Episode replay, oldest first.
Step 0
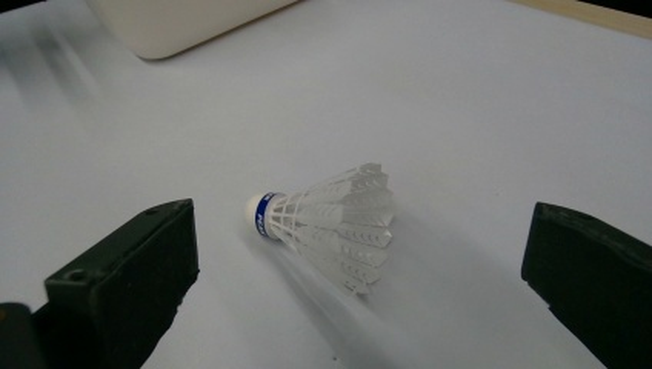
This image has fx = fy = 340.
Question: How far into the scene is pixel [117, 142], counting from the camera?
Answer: 265 millimeters

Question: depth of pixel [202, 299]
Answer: 177 millimeters

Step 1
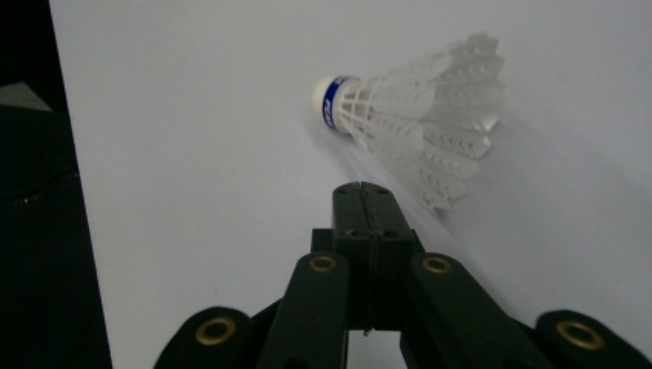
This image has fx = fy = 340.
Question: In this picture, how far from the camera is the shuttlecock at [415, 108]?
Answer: 112 millimeters

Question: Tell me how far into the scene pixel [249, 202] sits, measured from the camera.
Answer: 163 millimeters

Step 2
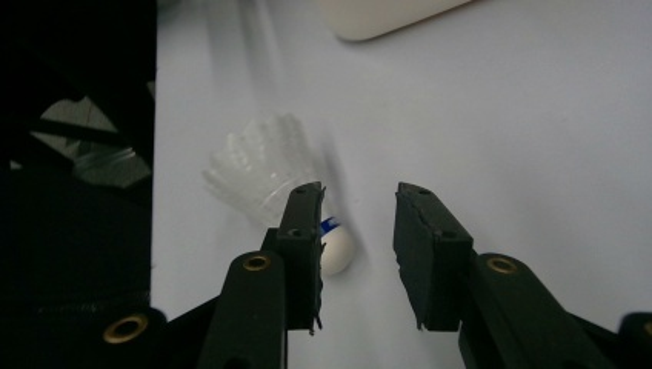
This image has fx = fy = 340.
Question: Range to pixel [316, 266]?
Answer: 75 millimeters

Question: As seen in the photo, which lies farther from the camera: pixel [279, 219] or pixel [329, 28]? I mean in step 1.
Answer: pixel [329, 28]

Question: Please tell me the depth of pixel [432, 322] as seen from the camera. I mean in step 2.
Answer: 77 millimeters

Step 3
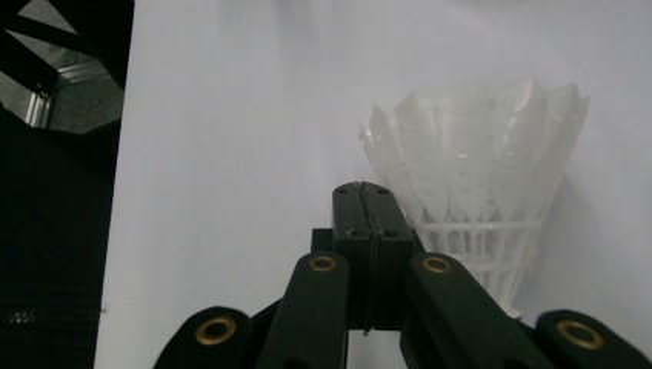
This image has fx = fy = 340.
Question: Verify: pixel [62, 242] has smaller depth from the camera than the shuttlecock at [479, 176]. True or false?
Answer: false

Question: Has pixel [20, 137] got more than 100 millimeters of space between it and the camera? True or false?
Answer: true

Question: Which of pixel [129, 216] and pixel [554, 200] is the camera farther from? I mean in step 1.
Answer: pixel [129, 216]

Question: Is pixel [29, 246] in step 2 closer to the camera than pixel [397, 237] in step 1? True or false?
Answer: false

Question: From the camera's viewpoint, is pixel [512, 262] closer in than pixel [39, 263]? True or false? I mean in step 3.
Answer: true

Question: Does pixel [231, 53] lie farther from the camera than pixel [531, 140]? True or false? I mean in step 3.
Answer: true

